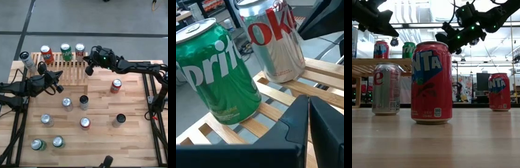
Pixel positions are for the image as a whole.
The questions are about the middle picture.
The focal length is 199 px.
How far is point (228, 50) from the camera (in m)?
0.210
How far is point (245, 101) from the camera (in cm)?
23.6
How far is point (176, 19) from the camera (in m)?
2.346
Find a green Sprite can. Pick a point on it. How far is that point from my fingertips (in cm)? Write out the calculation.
Where the fingertips would meet: pixel (308, 103), depth: about 11.0 cm
Green Sprite can: pixel (218, 73), depth: about 20.5 cm
Ahead = object depth - fingertip depth = 20.5 - 11.0 = 9.5 cm
Right of the fingertips: about -8.4 cm
Down from the fingertips: about -1.4 cm
Straight-line distance = sqrt(ahead^2 + right^2 + down^2) = sqrt(9.5^2 + (-8.4)^2 + (-1.4)^2) = 12.8 cm
